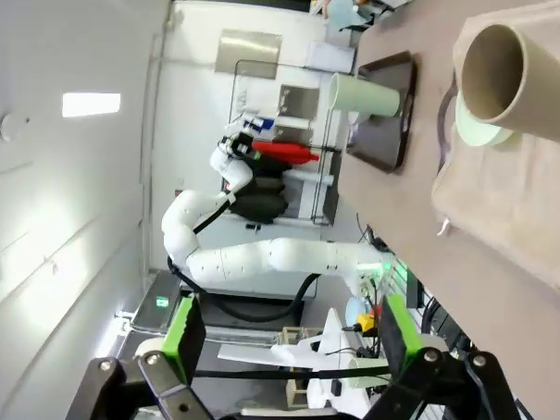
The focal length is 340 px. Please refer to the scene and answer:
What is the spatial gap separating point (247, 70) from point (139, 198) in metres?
2.196

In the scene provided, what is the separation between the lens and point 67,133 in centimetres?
209.1

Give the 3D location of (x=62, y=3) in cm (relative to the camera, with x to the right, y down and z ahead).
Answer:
(-144.2, -136.6, 157.4)

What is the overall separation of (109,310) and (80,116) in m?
2.045

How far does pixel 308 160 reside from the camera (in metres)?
4.373

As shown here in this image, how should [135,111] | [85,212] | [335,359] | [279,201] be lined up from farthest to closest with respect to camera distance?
[279,201], [135,111], [85,212], [335,359]

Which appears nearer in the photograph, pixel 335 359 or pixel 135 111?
pixel 335 359

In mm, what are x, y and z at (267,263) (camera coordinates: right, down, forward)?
(-41, 167, 1044)

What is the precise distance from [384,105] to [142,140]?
12.509 ft

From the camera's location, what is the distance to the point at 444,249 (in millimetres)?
520

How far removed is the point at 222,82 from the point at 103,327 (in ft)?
10.920

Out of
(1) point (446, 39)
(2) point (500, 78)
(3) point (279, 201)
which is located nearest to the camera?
(2) point (500, 78)

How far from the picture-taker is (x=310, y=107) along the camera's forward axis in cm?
438.9

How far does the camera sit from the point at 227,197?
124.0 cm

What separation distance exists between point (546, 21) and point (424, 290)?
0.710 m

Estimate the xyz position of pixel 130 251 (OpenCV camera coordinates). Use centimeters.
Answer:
(-183.7, 50.0, 381.8)

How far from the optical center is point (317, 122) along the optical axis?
14.580 feet

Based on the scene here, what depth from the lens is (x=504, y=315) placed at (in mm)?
354

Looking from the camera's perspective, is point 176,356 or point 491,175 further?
point 491,175

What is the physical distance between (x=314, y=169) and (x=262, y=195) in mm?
822

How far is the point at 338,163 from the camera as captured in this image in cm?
430.9

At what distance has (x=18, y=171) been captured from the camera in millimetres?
1542

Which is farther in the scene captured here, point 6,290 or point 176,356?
point 6,290
